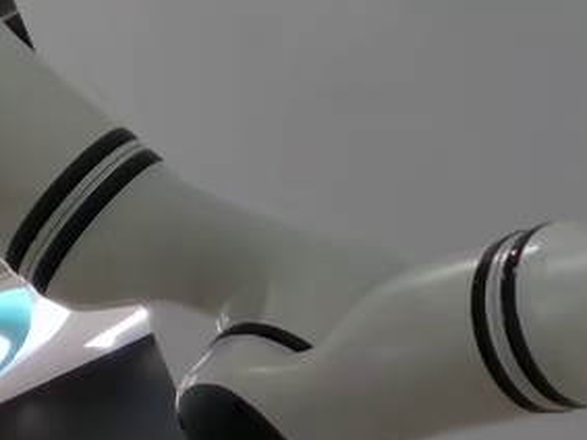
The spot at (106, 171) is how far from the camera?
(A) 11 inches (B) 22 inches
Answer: B
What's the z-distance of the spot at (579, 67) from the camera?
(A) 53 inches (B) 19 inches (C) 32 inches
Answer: C
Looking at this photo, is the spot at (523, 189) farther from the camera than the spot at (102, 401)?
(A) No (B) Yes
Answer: A
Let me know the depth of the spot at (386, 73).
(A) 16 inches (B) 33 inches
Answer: B
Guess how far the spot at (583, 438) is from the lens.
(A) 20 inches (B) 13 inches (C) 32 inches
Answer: C
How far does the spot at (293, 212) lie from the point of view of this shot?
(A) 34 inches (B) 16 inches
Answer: A
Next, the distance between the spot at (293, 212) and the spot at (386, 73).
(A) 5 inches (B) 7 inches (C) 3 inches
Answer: A
